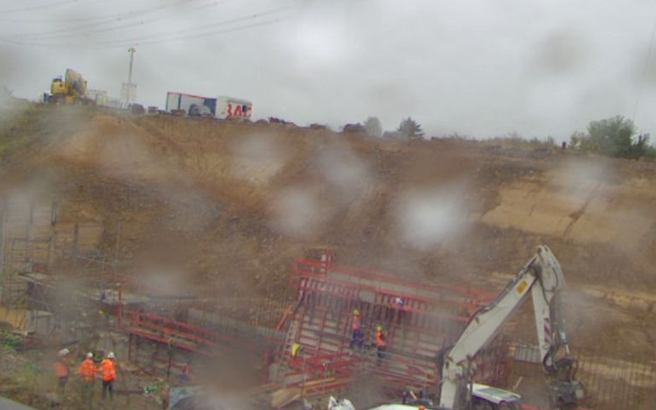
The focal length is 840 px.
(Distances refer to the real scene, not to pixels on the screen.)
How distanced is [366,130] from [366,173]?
7.02 m

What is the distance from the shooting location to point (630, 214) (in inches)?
2230

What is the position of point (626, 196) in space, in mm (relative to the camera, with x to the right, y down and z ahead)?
(20939, -544, 58405)

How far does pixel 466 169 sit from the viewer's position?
67.6 m

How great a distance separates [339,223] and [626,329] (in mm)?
26221

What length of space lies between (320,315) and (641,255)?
82.6 feet

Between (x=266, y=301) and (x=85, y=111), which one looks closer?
(x=266, y=301)

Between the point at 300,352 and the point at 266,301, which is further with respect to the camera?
the point at 266,301

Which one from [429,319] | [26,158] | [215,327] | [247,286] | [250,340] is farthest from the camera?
[26,158]

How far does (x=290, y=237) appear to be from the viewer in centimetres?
6382

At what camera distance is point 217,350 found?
136 feet

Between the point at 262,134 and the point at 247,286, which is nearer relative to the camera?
the point at 247,286

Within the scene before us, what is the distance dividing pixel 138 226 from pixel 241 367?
30.7 m

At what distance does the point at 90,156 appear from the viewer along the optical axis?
72.2 metres

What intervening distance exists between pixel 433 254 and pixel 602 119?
23.5 metres

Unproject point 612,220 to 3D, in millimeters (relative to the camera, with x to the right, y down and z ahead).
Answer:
(19414, 1015, 56901)

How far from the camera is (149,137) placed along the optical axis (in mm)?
77599

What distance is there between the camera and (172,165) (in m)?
75.5

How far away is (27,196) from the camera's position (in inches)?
2602

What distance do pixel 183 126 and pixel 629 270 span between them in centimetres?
4392

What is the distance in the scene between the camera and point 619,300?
49.6 meters

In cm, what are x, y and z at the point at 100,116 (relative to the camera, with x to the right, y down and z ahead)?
(-2089, -786, 7778)

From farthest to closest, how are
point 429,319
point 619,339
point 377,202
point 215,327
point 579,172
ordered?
point 377,202 > point 579,172 > point 215,327 > point 619,339 > point 429,319
